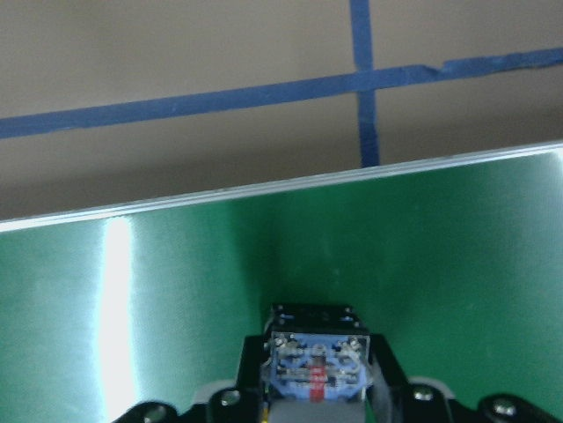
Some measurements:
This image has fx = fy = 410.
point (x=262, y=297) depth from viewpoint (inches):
6.3
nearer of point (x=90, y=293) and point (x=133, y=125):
point (x=90, y=293)
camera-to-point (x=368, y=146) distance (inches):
8.7
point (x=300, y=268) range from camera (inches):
6.3
